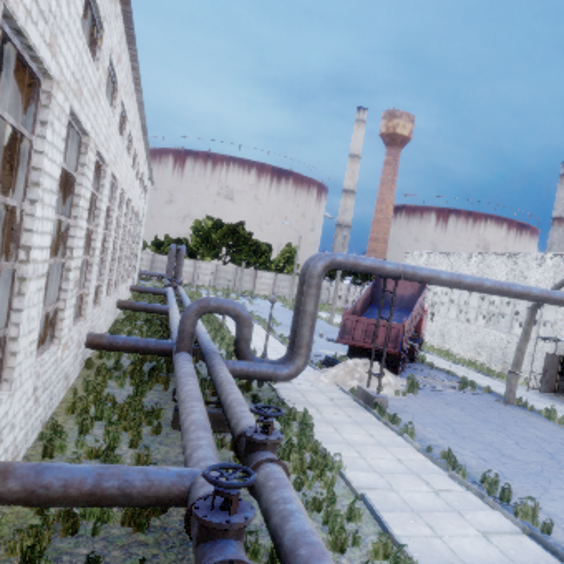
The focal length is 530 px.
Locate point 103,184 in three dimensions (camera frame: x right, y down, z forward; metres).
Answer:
(-5.58, -3.07, 18.04)

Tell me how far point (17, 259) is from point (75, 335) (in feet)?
24.8

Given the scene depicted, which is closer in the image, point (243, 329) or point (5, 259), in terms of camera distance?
point (5, 259)

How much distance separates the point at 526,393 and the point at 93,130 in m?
23.8

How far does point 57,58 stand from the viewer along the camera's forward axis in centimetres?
927

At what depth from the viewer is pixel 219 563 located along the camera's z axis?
5.63m

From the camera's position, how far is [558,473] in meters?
14.1

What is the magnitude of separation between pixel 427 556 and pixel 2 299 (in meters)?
8.57

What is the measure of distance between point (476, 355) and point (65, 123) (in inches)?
1236

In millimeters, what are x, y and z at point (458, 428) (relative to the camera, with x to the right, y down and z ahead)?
(6191, 5128, 17634)

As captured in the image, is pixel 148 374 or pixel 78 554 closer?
pixel 78 554

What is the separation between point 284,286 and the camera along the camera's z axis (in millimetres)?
80231

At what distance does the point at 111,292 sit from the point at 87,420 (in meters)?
14.9

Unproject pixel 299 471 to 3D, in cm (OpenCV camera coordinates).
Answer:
(45, 427, 1175)

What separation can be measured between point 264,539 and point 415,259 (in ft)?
133

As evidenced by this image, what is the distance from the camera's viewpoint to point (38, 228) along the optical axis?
31.7 feet

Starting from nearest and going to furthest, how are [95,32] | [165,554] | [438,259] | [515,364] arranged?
[165,554]
[95,32]
[515,364]
[438,259]

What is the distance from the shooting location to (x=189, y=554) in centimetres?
813

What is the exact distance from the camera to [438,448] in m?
15.0

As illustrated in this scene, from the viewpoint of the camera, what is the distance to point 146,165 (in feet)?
143

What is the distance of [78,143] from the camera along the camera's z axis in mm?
13517

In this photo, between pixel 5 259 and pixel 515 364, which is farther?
pixel 515 364

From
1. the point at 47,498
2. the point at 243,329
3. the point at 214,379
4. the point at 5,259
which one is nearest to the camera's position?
the point at 47,498
